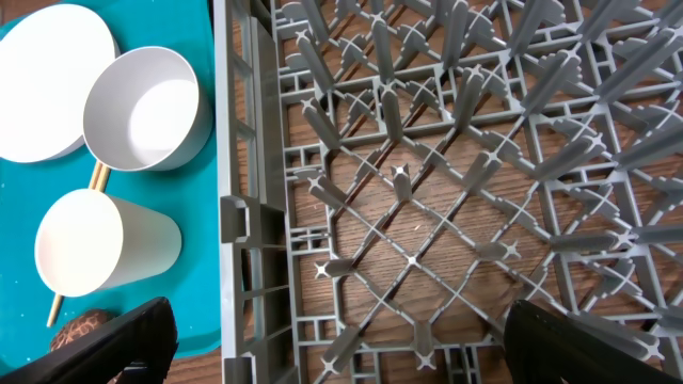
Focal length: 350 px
the grey bowl at (144, 107) left-right relation to gripper ... Left.
forward reach from fingertips to the cup at (96, 245) ... 13.7 cm.
fingertip plane to the grey bowl at (144, 107) ... 28.4 cm.
end effector to the rack at (427, 192) axial ... 18.4 cm.
the cup at (96, 245) L/R of the gripper ... Left.
